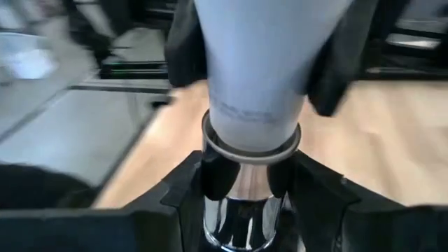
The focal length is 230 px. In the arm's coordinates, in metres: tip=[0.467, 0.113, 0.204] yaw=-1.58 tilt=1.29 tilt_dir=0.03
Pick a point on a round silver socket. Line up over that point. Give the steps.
Round silver socket: pixel (241, 203)
Going straight down, the gripper lands: below the image
Error right in the image ≈ -0.003 m
Error up in the image ≈ -0.023 m (measured parallel to the ground, though from here the point appears above the landing spot)
Image right, in the arm's axes = (cos(yaw), sin(yaw)) = (cos(-1.58), sin(-1.58)) = (-0.009, -1.000)
Image up, in the arm's axes = (-sin(yaw), cos(yaw)) = (1.000, -0.009)
Move = error right × image right + error up × image up = -0.003 × (-0.009, -1.000) + (-0.023) × (1.000, -0.009) = (-0.023, 0.003) m
New position = tip + move = (0.467, 0.113) + (-0.023, 0.003) = (0.444, 0.116) m
Distance to move = √((-0.023)² + 0.003²) = 0.023 m
Lined up before moving (within 0.02 m)? 0.023 ≥ 0.02, so no
